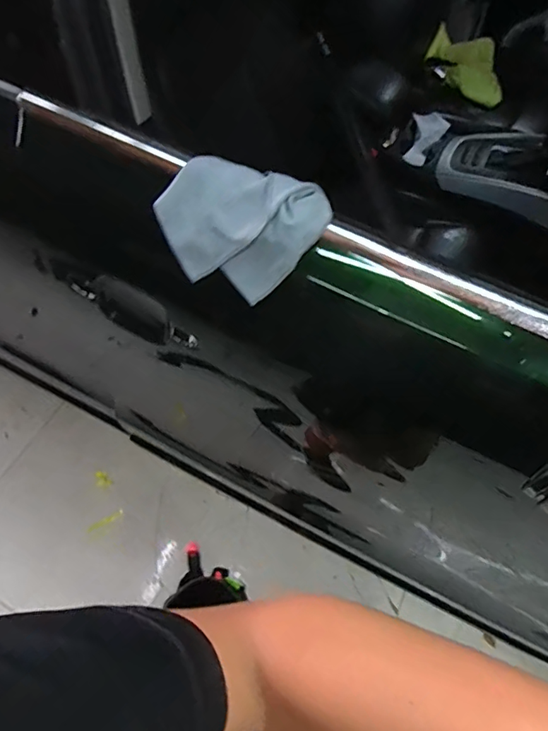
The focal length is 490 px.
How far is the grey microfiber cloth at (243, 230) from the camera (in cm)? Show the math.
Opposite edges: (158, 196), (305, 254)
Actual size ≈ 17.5 cm
Size in the image = √((305 − 158)² + (254 − 196)²) = 158 px
Depth = focal length × actual size / size in the image = 490 × 17.5 / 158 = 54.3 cm
